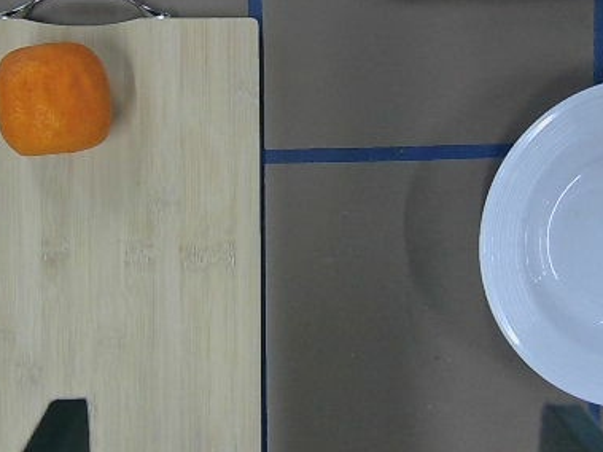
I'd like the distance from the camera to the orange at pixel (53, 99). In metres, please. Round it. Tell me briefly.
Roughly 0.42 metres from the viewpoint.

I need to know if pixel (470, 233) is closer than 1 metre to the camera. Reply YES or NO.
YES.

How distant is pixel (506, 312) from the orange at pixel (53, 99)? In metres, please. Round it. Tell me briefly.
The distance is about 0.32 metres.

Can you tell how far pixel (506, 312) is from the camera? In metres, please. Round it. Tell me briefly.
Its depth is about 0.51 metres.

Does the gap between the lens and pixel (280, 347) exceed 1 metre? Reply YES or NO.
NO.

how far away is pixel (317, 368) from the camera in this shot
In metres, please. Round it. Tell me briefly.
Approximately 0.54 metres.

